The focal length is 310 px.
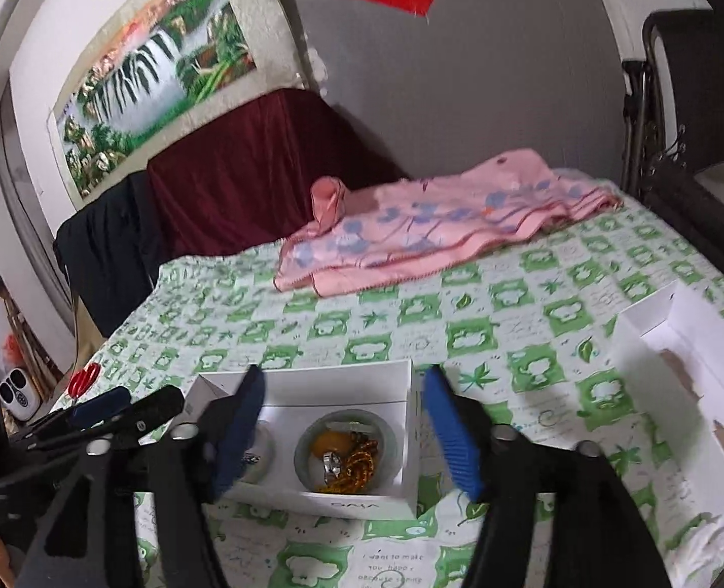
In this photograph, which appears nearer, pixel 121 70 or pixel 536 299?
pixel 536 299

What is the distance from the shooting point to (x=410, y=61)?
53.4 cm

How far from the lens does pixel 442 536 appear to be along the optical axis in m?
0.129

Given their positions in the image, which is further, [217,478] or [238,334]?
[238,334]

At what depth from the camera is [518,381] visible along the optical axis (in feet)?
0.659

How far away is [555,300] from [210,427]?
0.290 meters

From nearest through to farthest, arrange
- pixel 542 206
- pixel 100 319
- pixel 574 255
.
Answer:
pixel 574 255, pixel 542 206, pixel 100 319

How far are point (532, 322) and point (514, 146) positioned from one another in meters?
0.537

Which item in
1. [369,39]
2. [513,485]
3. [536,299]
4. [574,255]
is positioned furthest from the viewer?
[369,39]

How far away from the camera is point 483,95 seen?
1.781 feet

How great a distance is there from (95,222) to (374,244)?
3.021 ft

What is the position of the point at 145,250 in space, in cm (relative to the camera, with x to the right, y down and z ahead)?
(-64.3, -13.2, 76.1)

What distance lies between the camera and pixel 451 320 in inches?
10.91

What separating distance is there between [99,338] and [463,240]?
46.35 inches

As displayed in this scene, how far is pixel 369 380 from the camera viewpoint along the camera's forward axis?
20.9cm

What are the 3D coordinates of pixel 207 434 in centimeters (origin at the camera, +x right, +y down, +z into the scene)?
(-4.3, 4.0, 7.3)

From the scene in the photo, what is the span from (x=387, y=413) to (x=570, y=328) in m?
0.169

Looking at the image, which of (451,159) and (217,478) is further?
(451,159)

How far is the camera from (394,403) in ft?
0.716

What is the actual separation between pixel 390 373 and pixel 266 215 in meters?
0.462

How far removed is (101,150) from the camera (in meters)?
0.725

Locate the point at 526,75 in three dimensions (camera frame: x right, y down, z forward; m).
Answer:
(0.371, -0.476, 0.489)

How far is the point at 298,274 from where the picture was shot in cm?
41.6
